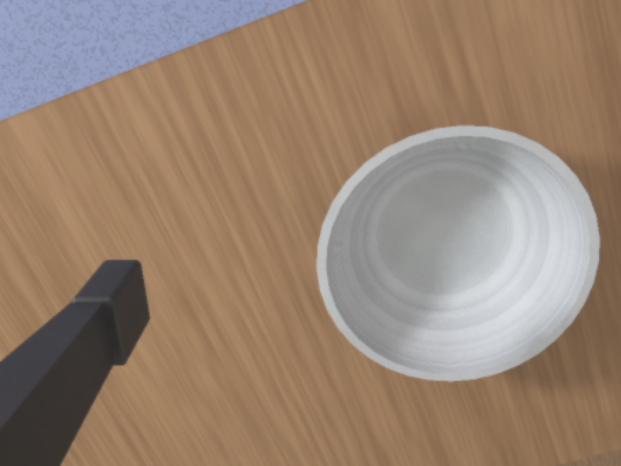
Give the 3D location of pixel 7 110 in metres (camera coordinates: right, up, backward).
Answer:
(-0.101, 0.041, -0.195)

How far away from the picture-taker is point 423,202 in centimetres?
19.4

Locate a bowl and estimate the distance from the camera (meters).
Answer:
(458, 253), 0.201 meters

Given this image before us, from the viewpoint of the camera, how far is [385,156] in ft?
0.536

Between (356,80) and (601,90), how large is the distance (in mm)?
80

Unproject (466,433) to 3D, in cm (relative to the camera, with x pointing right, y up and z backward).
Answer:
(6.5, -8.4, -23.6)

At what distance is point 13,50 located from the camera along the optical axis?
187 millimetres

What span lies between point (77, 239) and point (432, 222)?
0.129 metres

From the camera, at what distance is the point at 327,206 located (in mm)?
201

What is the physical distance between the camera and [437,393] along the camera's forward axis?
0.229 metres

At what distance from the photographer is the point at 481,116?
7.30 inches

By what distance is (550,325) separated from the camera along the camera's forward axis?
184 millimetres

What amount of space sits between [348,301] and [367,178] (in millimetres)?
44

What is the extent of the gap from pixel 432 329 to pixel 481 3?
111mm

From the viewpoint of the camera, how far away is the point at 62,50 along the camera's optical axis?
186 millimetres
